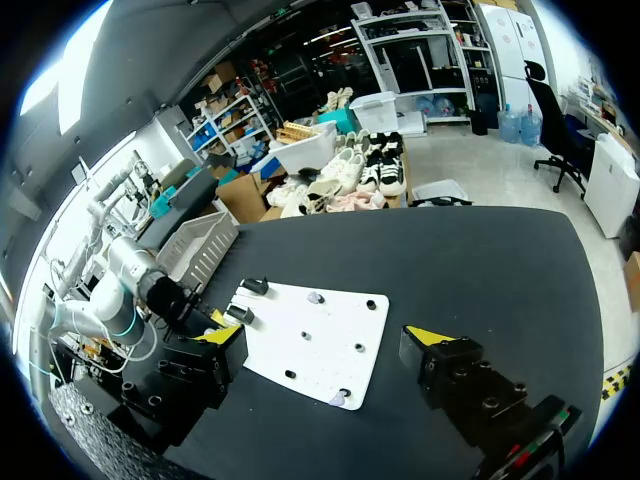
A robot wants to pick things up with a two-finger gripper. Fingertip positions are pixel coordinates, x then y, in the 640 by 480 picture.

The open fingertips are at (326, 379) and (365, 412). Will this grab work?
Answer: Yes

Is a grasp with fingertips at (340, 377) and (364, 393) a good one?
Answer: No

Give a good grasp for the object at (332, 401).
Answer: [[330, 389], [355, 407]]

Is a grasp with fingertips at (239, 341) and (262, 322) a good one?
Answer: No

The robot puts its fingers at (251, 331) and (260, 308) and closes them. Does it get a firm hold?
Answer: Yes

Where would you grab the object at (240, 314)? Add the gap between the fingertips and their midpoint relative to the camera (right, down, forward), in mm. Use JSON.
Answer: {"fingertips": [[240, 300], [247, 336]], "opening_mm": 86, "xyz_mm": [-143, 117, 342]}

